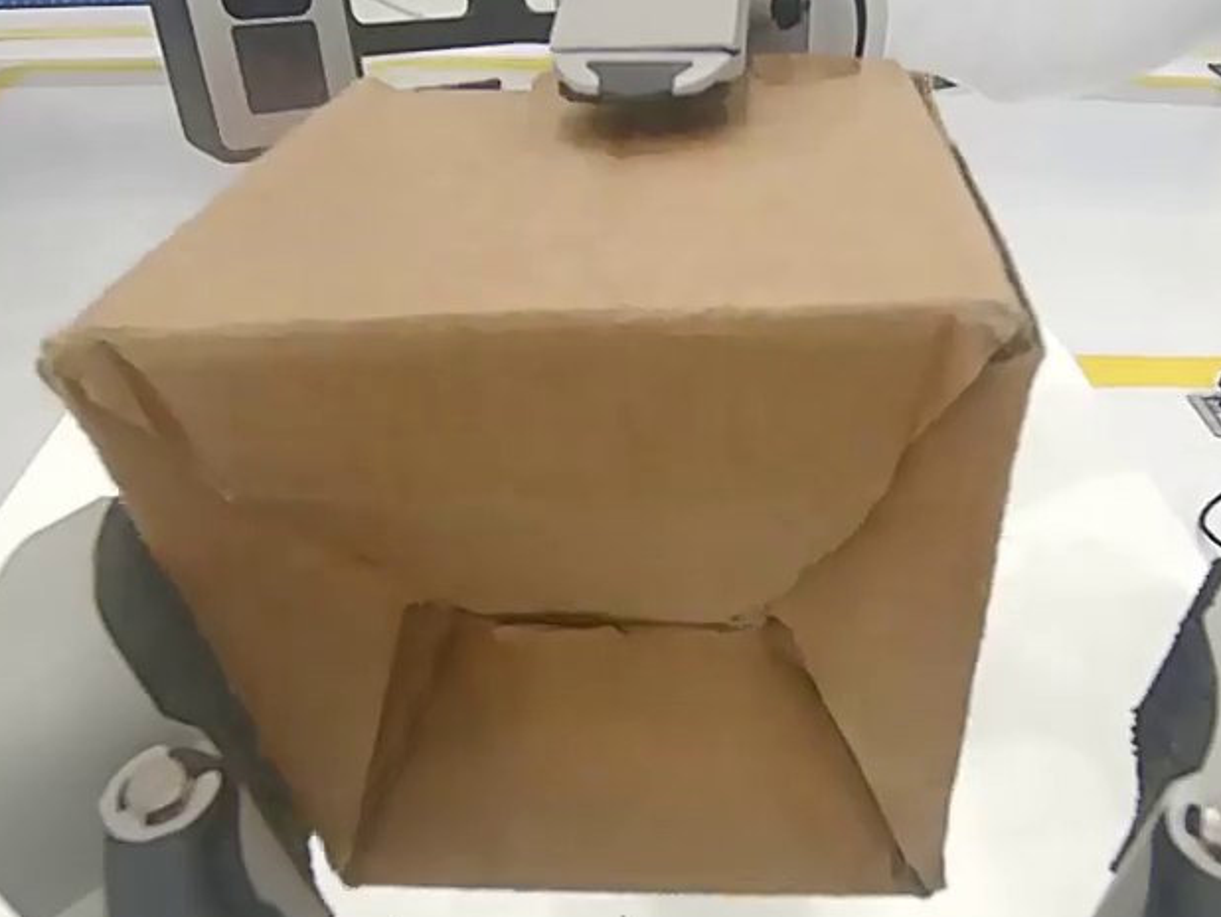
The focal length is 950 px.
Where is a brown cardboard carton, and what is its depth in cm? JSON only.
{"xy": [569, 471], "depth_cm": 8.0}
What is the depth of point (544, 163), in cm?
9.5
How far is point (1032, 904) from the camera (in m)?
0.33
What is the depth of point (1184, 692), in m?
0.10
